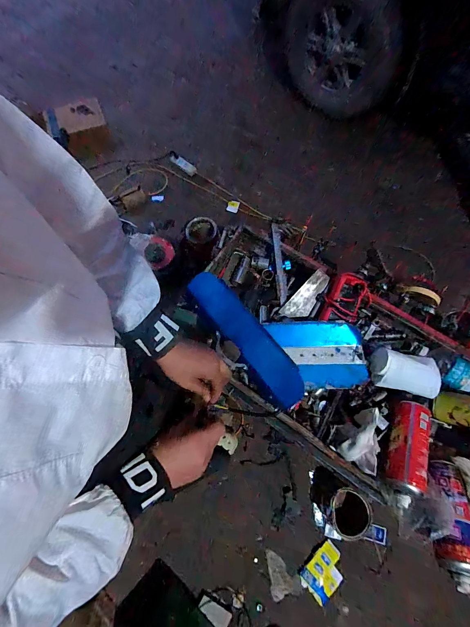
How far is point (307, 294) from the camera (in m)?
0.698
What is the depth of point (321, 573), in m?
1.107
